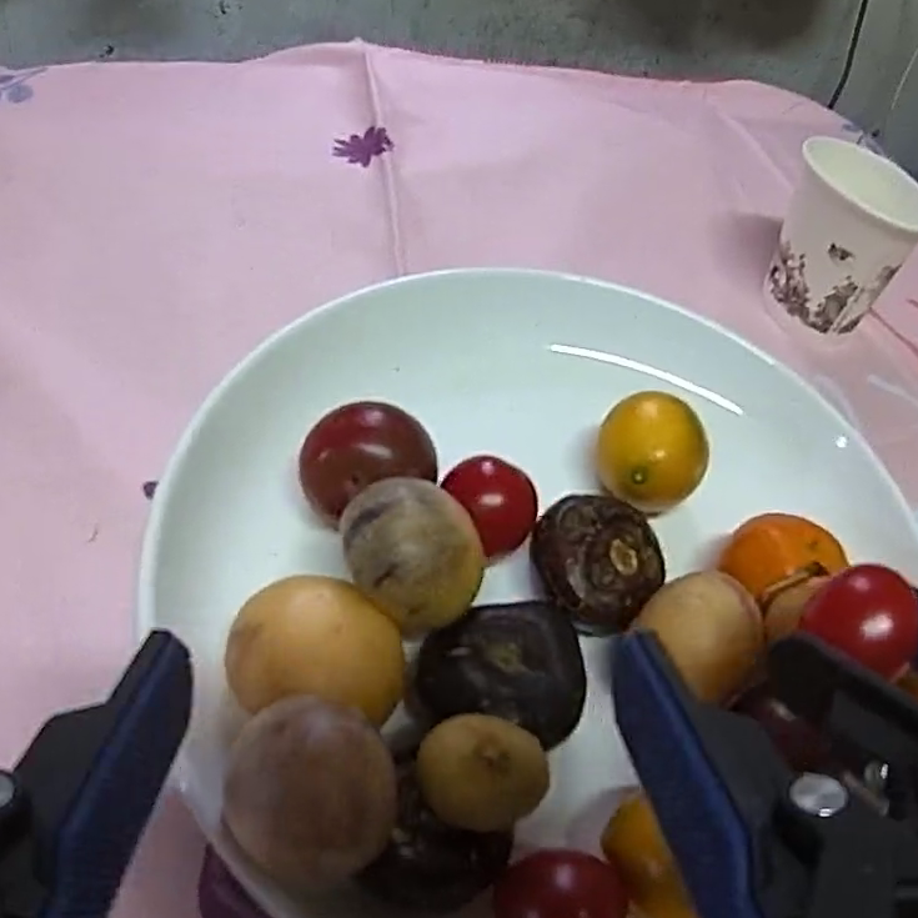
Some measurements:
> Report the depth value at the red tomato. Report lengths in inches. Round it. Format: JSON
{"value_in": 5}
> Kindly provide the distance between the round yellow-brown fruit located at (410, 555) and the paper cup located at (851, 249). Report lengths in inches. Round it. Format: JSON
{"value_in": 10}
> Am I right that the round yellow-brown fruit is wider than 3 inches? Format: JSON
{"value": false}
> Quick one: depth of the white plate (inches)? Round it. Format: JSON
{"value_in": 11}
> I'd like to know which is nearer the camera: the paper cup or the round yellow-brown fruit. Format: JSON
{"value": "round yellow-brown fruit"}
